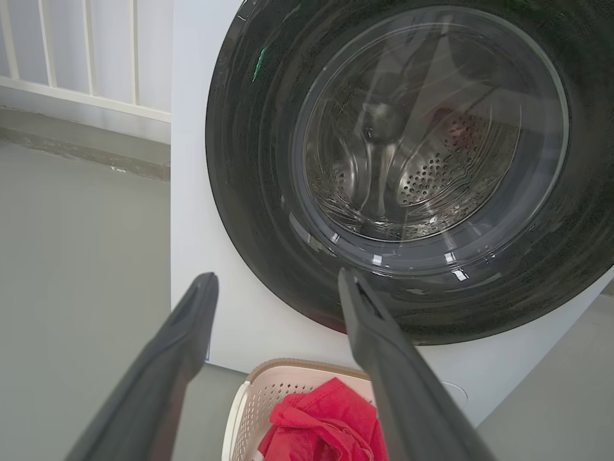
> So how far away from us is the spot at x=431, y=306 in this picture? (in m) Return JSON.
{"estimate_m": 0.381}
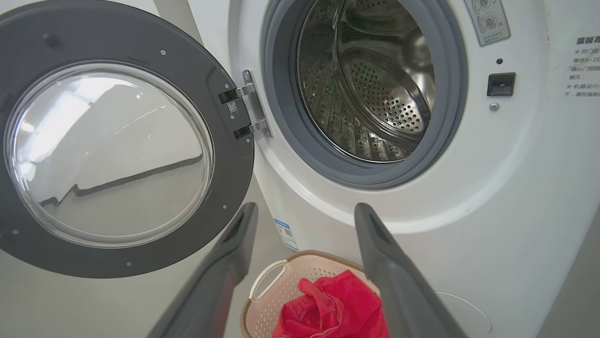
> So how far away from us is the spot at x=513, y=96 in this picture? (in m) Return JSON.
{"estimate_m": 0.217}
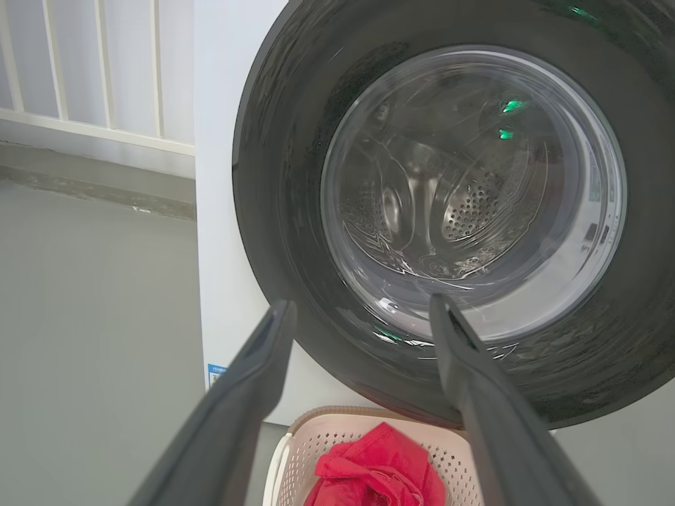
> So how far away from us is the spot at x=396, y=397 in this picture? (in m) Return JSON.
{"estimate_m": 0.390}
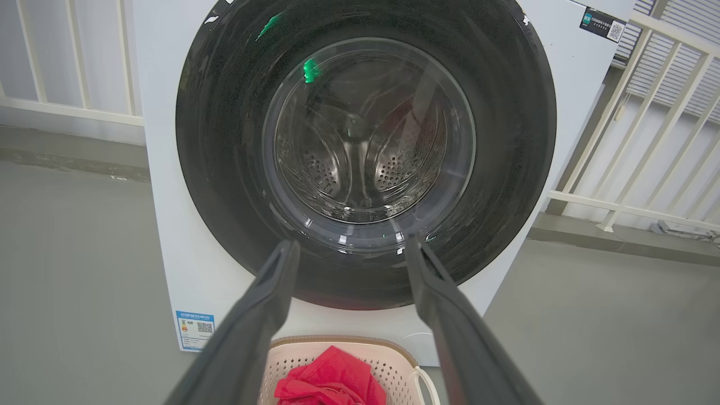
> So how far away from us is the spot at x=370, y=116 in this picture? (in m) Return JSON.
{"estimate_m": 0.356}
